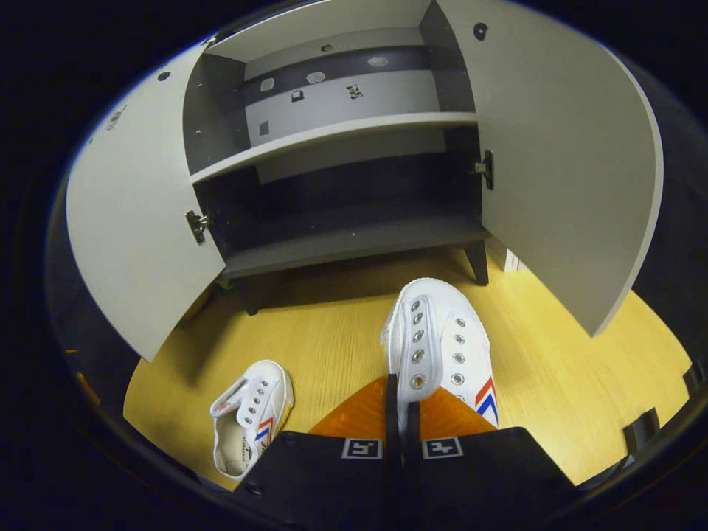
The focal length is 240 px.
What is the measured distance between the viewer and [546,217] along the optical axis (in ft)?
0.52

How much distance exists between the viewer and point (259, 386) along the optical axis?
0.24 m

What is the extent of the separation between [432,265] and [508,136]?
13.39 inches

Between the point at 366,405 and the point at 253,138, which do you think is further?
the point at 253,138

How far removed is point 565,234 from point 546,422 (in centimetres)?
24.3

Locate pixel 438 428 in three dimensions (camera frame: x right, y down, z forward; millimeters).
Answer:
(31, 77, 70)

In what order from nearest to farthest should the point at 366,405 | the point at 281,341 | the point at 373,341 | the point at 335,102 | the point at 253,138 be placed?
the point at 366,405
the point at 373,341
the point at 281,341
the point at 335,102
the point at 253,138

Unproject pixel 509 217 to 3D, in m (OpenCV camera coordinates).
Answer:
(0.183, -0.067, 0.230)

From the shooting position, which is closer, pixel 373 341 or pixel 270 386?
pixel 270 386

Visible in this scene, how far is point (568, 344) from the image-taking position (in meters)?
0.21

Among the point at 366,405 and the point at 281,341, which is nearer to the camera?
the point at 366,405

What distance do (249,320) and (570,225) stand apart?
54.3 centimetres

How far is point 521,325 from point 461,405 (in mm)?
280

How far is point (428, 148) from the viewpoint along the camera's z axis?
0.49 m

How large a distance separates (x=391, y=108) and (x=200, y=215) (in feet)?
1.57

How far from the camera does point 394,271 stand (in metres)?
0.49

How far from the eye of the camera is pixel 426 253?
52.2cm

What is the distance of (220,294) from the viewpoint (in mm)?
580

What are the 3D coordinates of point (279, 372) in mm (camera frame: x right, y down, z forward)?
(-110, 162, 282)

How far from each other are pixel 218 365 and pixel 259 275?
1.013 ft

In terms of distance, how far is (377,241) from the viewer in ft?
1.16

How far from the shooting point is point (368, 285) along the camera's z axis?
0.47 meters

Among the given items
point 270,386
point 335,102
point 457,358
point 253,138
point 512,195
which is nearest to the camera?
point 457,358
